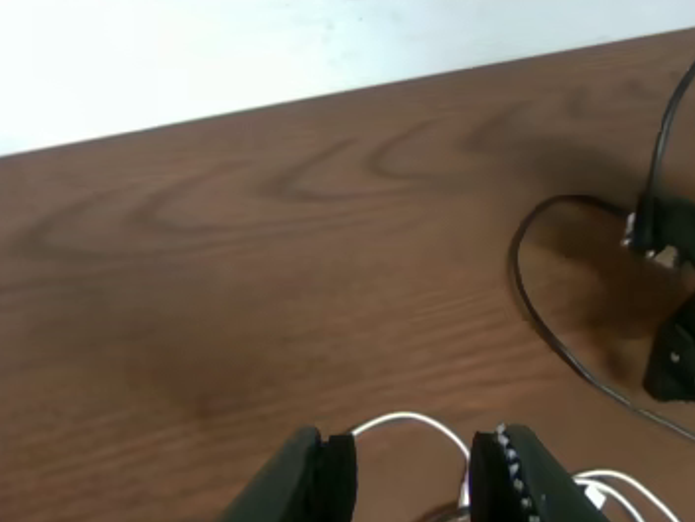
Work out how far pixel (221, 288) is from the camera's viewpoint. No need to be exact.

Looks like 507 millimetres.

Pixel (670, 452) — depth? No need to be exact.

Estimated at 448 millimetres.

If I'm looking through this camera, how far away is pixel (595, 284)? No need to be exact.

Looks like 530 millimetres.

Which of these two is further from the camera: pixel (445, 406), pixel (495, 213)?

The farther one is pixel (495, 213).

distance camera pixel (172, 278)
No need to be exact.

Maybe 509 millimetres.

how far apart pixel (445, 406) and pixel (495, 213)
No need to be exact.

About 193 millimetres apart.

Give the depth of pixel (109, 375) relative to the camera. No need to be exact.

Around 462 millimetres.

